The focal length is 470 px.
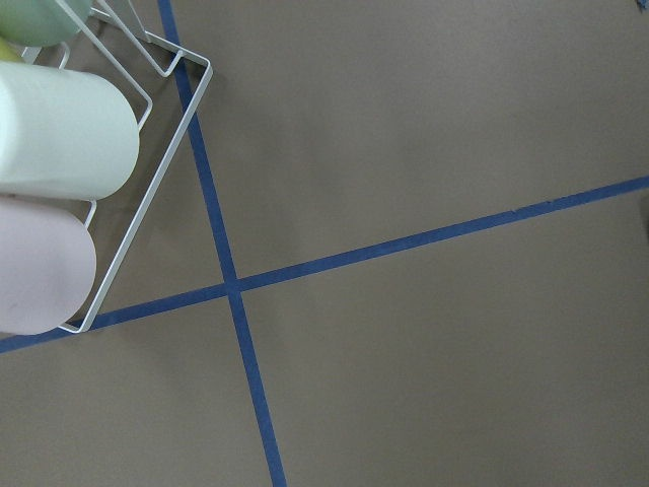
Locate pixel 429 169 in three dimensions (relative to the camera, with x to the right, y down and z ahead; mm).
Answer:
(85, -62, 385)

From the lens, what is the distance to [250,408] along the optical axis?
14.03 inches

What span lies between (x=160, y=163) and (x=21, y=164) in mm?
150

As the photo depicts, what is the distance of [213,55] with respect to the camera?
0.381m

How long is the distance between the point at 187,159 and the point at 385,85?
0.565ft

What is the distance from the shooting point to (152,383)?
1.156ft

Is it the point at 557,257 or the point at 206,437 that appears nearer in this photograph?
the point at 206,437

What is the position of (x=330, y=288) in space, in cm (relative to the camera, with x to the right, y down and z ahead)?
(0.4, 3.3, 37.0)

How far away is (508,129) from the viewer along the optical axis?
1.292ft

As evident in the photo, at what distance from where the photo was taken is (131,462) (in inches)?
13.62

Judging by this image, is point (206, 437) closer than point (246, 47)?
Yes

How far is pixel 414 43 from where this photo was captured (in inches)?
15.56

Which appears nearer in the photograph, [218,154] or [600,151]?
[218,154]

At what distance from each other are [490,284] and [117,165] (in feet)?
0.936

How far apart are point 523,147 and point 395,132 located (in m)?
0.108

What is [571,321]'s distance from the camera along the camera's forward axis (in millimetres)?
382

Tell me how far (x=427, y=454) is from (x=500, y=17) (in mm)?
365

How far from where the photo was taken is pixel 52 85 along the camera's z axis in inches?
9.08

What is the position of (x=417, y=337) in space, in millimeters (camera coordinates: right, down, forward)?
(73, 72, 371)

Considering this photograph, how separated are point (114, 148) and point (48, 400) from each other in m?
0.206

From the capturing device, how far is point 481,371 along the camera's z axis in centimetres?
37.2
